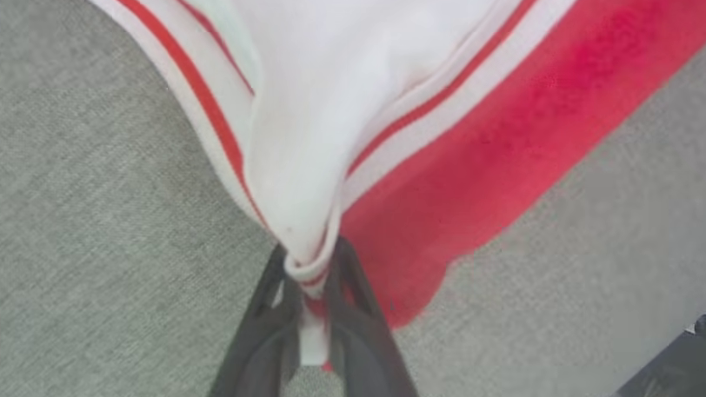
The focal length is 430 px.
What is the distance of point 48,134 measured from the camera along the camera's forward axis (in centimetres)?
13.0

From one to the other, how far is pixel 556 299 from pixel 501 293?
0.03 meters

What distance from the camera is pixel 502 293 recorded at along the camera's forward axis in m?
0.16

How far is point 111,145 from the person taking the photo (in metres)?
0.13

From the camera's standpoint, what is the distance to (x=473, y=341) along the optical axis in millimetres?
163

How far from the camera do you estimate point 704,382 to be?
344 millimetres

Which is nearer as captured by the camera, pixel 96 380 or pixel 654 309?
pixel 96 380

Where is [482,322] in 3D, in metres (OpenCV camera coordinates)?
(0.050, 0.048, 0.163)

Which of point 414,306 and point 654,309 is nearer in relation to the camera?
point 414,306

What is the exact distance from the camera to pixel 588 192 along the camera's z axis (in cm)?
16.2

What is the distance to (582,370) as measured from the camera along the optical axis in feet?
0.58

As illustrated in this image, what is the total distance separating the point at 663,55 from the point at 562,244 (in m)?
0.08

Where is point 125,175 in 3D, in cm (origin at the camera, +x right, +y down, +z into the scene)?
(-7.3, -0.7, 13.3)

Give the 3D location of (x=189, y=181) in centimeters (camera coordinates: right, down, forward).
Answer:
(-5.3, -0.6, 13.6)

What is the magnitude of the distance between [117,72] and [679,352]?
501 mm

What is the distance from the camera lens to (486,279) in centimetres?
16.0

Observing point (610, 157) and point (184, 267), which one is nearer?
point (184, 267)

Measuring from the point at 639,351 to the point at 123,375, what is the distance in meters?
0.21

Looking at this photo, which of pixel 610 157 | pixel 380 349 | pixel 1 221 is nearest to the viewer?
pixel 380 349

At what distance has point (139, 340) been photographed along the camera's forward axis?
0.14 meters

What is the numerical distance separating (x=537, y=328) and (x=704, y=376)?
305 mm

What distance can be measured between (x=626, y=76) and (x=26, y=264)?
21.7 cm

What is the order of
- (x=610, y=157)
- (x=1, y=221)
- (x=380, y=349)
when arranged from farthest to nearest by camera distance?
(x=610, y=157)
(x=1, y=221)
(x=380, y=349)
